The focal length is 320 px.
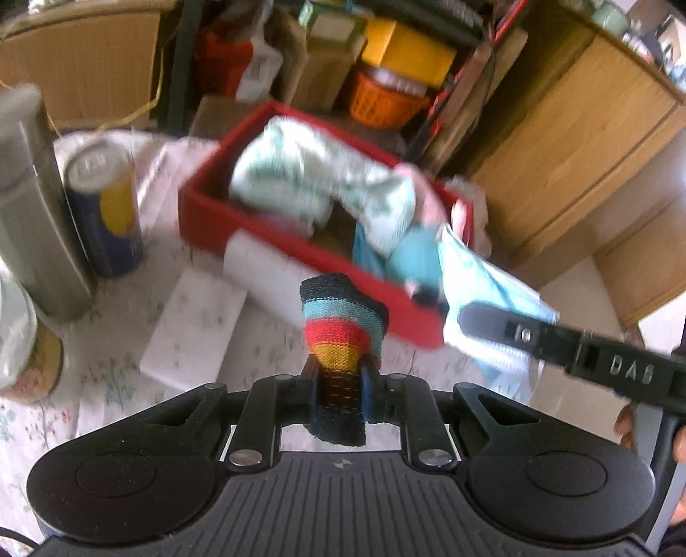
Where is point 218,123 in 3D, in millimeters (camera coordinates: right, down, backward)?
(-175, -236, -387)

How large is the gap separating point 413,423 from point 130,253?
0.246 meters

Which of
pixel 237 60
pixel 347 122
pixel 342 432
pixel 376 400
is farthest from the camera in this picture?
pixel 347 122

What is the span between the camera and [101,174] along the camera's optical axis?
0.505 ft

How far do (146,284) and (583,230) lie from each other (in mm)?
813

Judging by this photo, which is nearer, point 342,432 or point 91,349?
point 342,432

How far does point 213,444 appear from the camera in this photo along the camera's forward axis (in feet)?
0.219

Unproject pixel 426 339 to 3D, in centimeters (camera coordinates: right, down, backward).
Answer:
(8.3, 4.8, -30.4)

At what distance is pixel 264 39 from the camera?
511 millimetres

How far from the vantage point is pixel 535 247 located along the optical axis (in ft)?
2.153

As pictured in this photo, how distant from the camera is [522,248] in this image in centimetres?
68.8

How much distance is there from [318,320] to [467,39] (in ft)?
2.074

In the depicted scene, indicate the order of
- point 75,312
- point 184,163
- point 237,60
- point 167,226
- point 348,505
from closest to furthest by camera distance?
1. point 348,505
2. point 75,312
3. point 167,226
4. point 184,163
5. point 237,60

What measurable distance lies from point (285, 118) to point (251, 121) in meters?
0.055

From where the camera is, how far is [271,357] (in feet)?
0.856

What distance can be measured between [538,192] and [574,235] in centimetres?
13.5

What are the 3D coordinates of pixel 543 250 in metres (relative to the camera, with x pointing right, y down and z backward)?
(0.471, -0.093, -0.638)

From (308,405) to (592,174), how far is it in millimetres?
734

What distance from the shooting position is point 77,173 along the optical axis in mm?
146

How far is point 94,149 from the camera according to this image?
0.158 metres

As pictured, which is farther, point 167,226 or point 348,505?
point 167,226

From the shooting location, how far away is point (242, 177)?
253 millimetres

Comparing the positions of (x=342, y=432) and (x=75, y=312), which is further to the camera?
(x=75, y=312)
